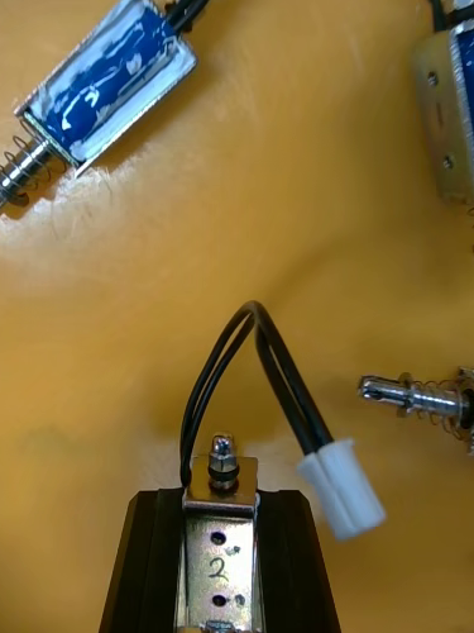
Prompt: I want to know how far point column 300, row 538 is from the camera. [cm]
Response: 9.1 centimetres

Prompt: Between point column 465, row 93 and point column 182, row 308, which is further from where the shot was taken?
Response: Point column 182, row 308

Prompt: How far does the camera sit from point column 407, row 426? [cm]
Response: 11.9 centimetres

